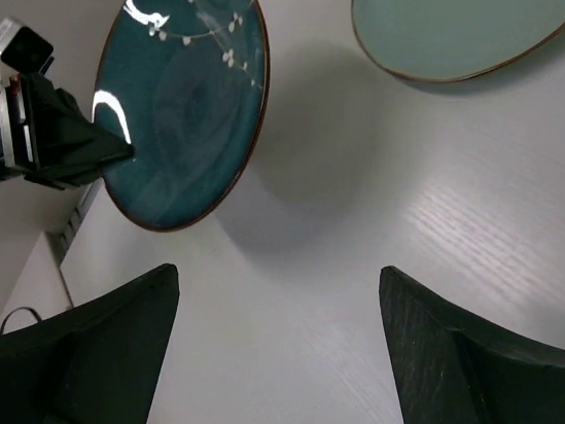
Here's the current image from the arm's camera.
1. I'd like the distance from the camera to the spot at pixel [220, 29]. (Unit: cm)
30.4 centimetres
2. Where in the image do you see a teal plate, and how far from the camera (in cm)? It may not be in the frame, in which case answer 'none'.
[186, 100], 33.9 centimetres
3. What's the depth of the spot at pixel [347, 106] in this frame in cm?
37.4 centimetres
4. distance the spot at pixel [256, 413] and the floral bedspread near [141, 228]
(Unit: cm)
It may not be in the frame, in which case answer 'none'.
none
